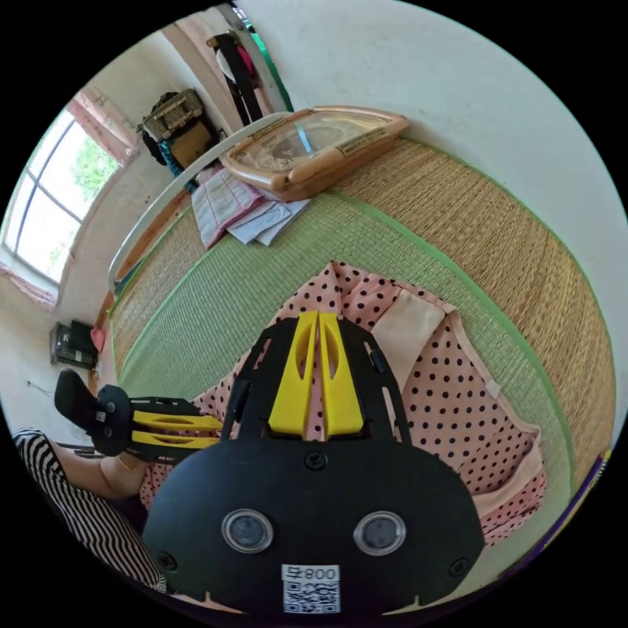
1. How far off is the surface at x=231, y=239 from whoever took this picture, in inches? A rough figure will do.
That's 12 in.
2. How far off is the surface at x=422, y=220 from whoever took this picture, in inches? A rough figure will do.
That's 8 in.
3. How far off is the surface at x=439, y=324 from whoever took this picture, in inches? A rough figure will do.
That's 7 in.
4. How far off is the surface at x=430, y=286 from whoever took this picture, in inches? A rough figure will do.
That's 7 in.
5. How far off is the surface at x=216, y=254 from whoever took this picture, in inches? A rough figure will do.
That's 12 in.
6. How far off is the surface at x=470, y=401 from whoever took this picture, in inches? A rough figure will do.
That's 5 in.
